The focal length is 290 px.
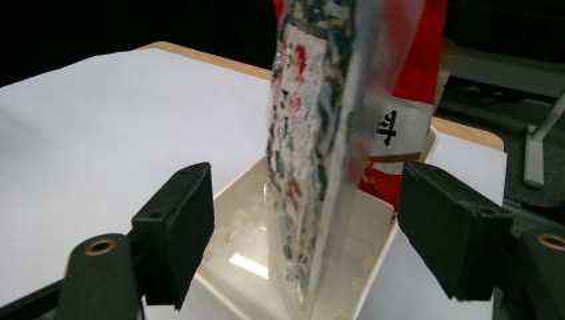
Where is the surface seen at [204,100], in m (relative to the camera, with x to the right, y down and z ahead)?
(-0.131, -0.100, 0.488)

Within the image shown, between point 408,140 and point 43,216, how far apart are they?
1.183 feet

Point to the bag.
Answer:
(327, 146)

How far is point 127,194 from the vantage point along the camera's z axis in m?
0.325

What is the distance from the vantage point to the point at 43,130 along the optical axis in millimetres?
418

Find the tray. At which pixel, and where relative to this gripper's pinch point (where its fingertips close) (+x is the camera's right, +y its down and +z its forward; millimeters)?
(263, 254), offset (-26, 80, 155)

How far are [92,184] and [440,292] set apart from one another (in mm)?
379

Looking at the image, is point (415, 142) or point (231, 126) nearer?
point (415, 142)

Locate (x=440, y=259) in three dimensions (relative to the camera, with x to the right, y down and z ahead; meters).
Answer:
(0.042, 0.027, 0.077)

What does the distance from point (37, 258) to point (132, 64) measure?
1.479 ft

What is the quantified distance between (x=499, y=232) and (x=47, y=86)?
2.221 ft

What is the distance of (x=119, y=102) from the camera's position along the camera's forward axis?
48.3 cm

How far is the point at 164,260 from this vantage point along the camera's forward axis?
0.216ft

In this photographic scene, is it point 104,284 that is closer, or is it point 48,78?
point 104,284

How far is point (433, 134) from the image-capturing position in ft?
0.853

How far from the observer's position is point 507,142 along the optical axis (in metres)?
1.524

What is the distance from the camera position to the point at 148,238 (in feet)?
0.213

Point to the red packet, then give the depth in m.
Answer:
(427, 80), 0.189 m

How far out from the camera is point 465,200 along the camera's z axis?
7.1 cm

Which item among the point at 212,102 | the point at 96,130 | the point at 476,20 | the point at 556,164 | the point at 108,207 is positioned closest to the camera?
the point at 108,207
